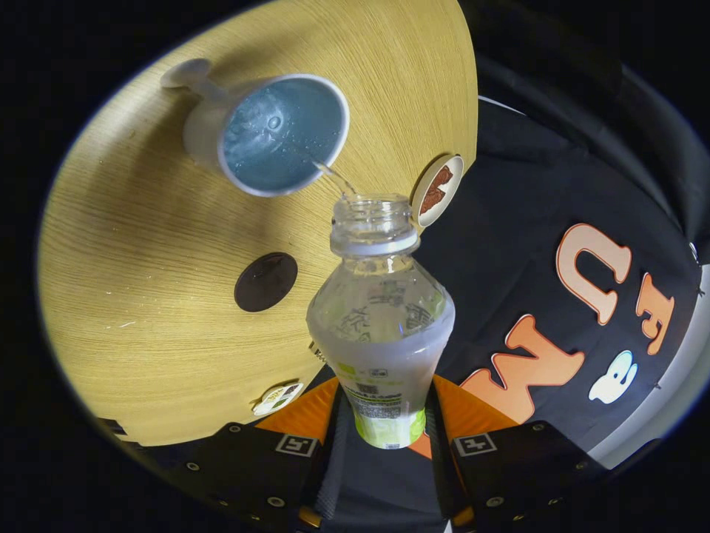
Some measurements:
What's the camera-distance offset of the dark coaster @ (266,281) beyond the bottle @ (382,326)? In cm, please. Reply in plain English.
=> Roughly 26.1 centimetres.
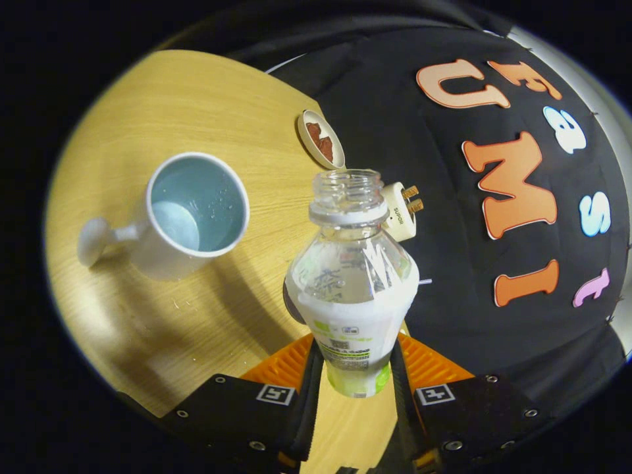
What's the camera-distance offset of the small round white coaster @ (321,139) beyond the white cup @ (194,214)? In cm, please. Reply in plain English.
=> Roughly 38.2 centimetres.
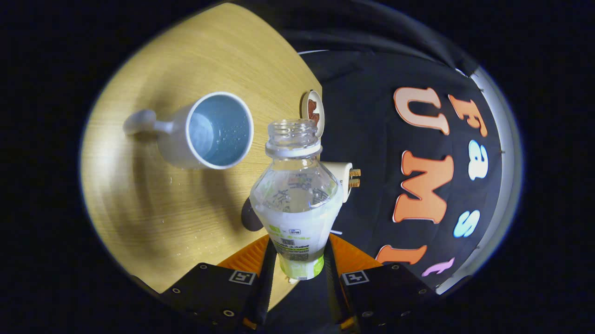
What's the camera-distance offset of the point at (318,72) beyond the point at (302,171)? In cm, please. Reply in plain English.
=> Roughly 67.4 centimetres.
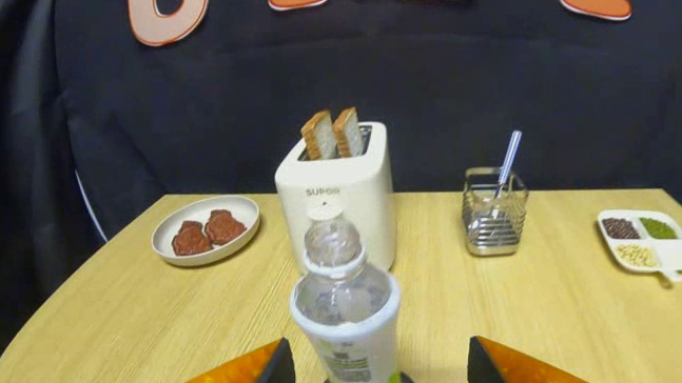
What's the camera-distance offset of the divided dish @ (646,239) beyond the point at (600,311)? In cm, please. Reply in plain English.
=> Roughly 6.3 centimetres.
